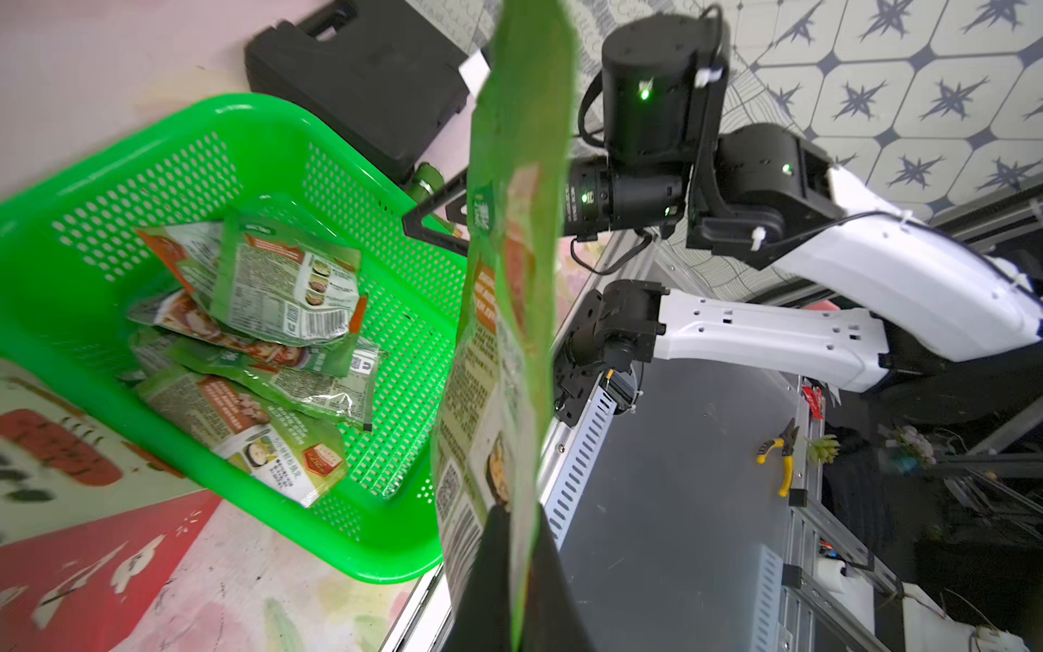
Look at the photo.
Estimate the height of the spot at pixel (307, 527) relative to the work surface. About 9.6 cm.
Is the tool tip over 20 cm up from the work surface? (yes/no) Yes.
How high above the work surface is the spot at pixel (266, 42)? About 6.5 cm.
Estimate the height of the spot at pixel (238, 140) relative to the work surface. About 6.8 cm.
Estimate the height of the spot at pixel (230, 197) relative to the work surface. About 2.1 cm.
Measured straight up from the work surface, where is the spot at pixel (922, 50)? About 37.2 cm.
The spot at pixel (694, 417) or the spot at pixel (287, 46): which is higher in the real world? The spot at pixel (287, 46).
